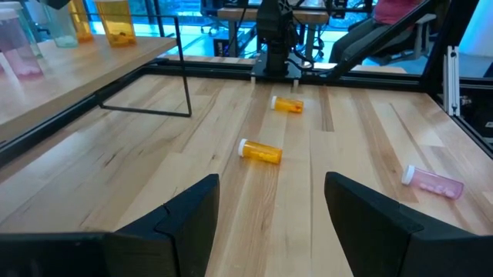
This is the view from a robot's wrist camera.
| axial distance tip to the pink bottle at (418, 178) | 19.2 centimeters. |
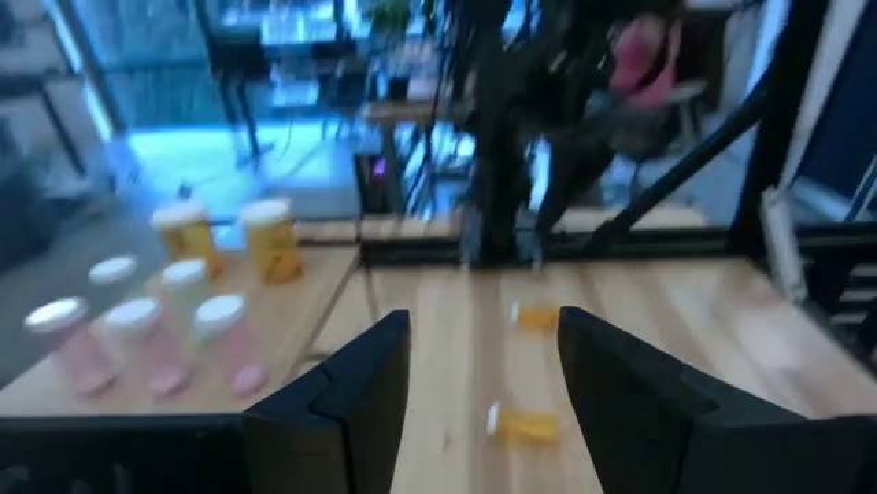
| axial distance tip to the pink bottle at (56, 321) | 13.3 centimeters. |
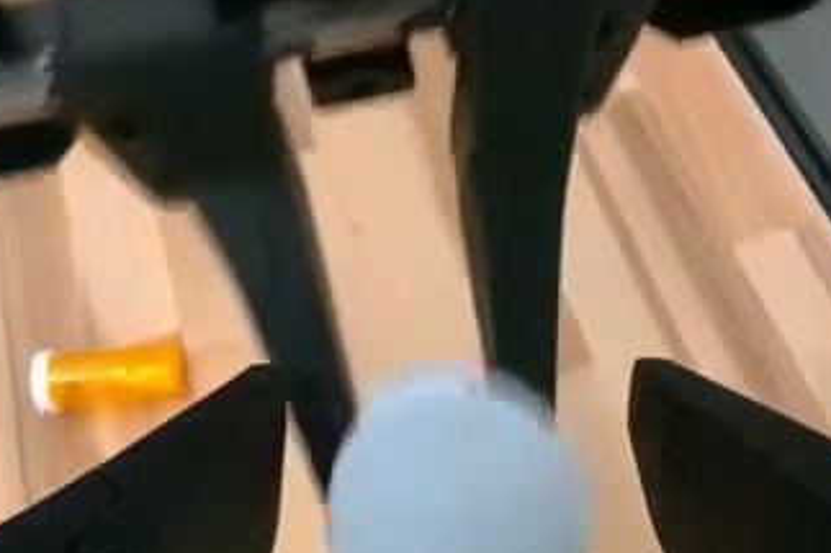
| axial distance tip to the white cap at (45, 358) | 22.4 centimeters. |
